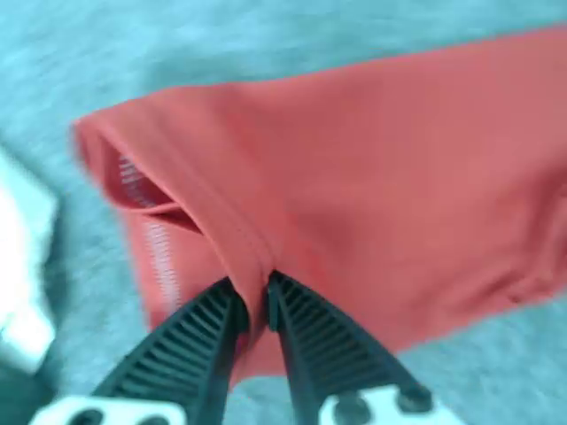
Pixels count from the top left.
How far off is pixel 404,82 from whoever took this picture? 0.177 meters.
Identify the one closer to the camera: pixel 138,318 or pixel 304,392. Pixel 304,392.
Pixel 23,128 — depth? 0.187 meters.
